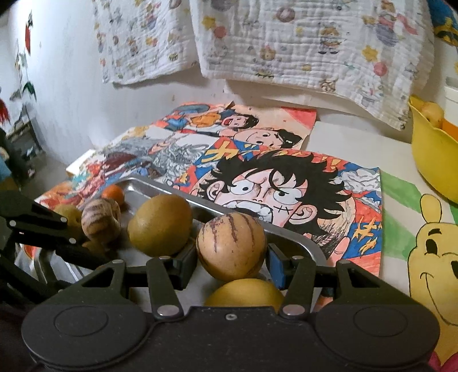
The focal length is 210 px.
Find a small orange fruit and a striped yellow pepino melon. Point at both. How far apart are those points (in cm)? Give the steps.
Small orange fruit: at (113, 191), depth ≈ 25.5 cm
Striped yellow pepino melon: at (231, 244), depth ≈ 12.5 cm
Offset across the image ≈ 16.1 cm
Depth offset = 25.5 − 12.5 = 13.0 cm
Straight-line distance = √(offset across the image² + depth offset²) = √(16.1² + 13.0²) = 20.7 cm
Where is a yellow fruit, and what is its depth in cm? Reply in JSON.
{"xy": [159, 227], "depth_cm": 17.0}
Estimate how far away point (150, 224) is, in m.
0.17
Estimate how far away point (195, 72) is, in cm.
48.1
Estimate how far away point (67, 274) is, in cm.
18.4
